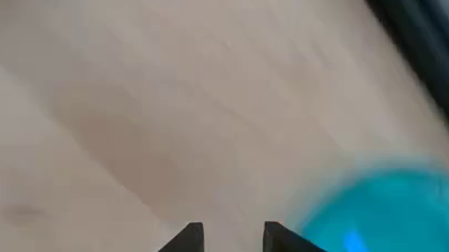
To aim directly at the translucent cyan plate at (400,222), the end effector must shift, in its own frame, down.
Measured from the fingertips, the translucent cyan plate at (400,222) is 16.5 cm away.
